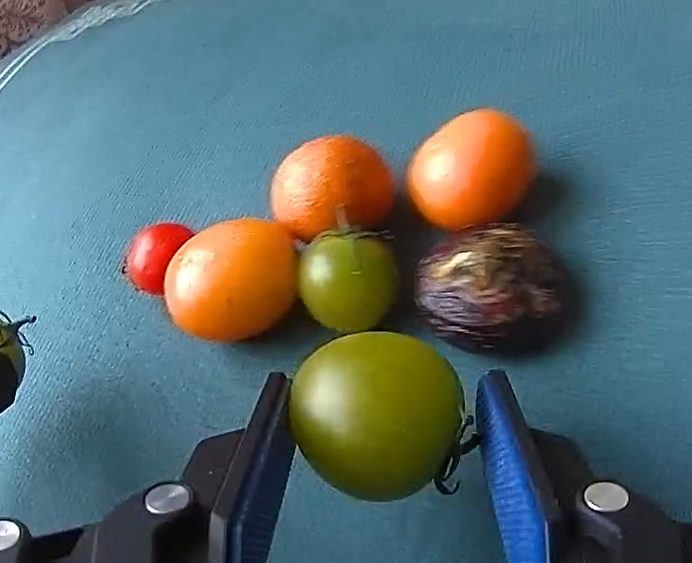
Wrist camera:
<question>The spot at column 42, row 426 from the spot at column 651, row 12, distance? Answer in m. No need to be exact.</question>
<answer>0.33</answer>
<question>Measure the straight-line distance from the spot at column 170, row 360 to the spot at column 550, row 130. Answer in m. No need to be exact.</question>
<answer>0.16</answer>
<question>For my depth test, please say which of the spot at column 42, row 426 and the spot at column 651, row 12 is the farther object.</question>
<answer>spot at column 651, row 12</answer>
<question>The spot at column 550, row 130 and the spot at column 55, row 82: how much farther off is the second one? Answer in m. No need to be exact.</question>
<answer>0.14</answer>
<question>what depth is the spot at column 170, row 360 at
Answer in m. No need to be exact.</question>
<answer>0.19</answer>
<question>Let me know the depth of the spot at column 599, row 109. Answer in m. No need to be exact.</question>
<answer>0.21</answer>
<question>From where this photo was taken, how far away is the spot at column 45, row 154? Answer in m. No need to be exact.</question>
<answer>0.29</answer>
